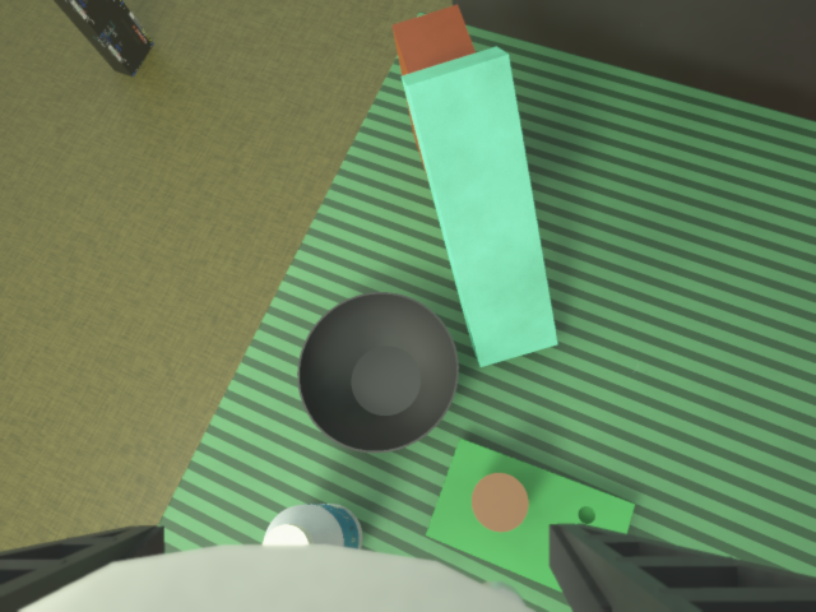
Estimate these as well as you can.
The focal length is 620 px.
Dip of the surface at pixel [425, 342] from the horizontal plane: 48°
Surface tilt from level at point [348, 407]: 43°
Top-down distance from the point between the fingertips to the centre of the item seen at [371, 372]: 115 mm
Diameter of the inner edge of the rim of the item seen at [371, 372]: 122 mm
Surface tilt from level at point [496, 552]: 0°
